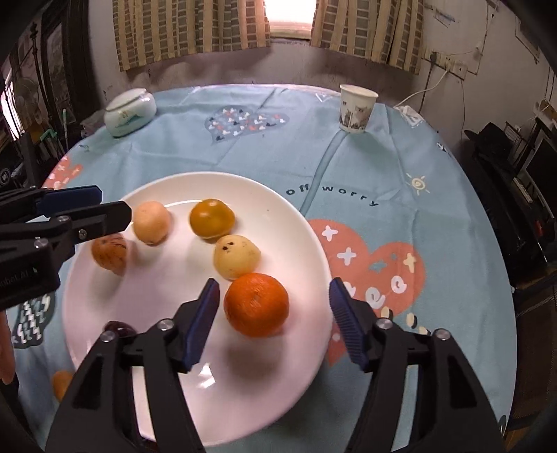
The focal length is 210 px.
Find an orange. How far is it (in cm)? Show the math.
Location: (256, 301)
Endpoints: (228, 288), (284, 321)
Size in the image = √((284 - 228)² + (321 - 288)²) = 65 px
True size ≈ 4.4 cm
Distance from the camera = focal length × true size / size in the image = 210 × 4.4 / 65 = 14.2 cm
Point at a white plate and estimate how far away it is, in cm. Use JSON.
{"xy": [244, 383], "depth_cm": 12.7}
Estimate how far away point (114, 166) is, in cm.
29.7
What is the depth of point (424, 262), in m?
0.19
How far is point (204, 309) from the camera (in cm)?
9.1
